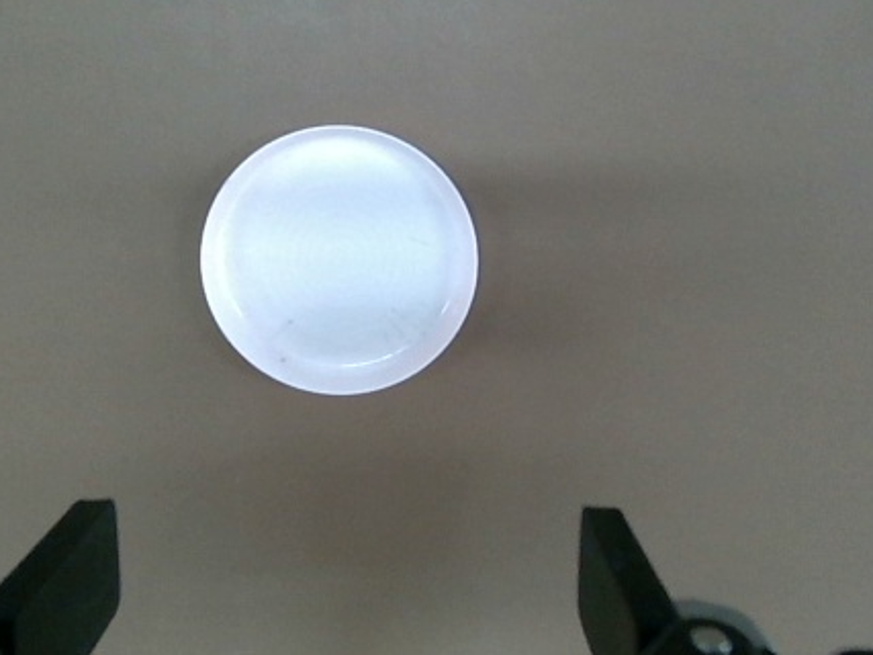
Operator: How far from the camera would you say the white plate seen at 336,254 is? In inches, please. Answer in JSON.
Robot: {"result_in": 21.4}
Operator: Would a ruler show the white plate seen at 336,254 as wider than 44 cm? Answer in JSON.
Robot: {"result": false}
